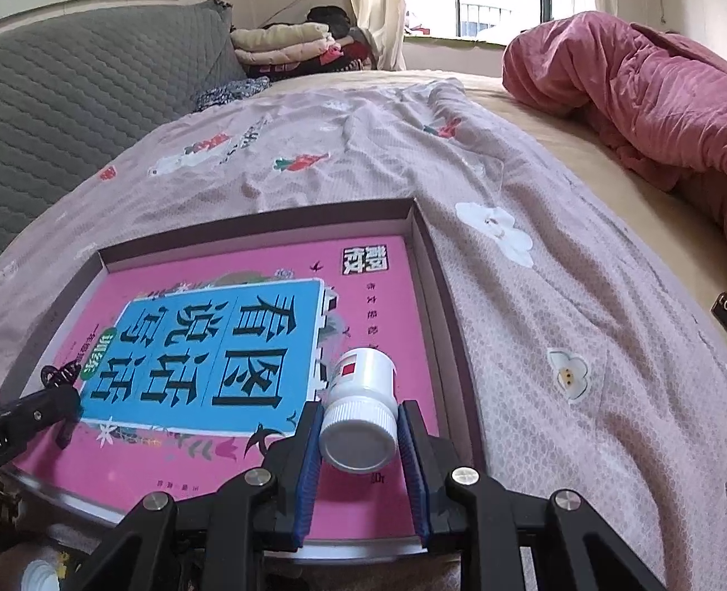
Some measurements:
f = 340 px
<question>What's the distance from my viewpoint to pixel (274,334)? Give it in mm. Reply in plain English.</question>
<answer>191mm from the camera.</answer>
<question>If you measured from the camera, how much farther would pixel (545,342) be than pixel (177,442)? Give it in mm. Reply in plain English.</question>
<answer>39mm behind.</answer>
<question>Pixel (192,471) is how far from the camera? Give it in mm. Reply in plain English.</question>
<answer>Estimated at 128mm.</answer>
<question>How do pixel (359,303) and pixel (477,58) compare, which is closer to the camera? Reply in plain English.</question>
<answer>Pixel (359,303) is closer to the camera.</answer>
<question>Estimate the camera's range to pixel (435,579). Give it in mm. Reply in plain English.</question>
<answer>96mm.</answer>
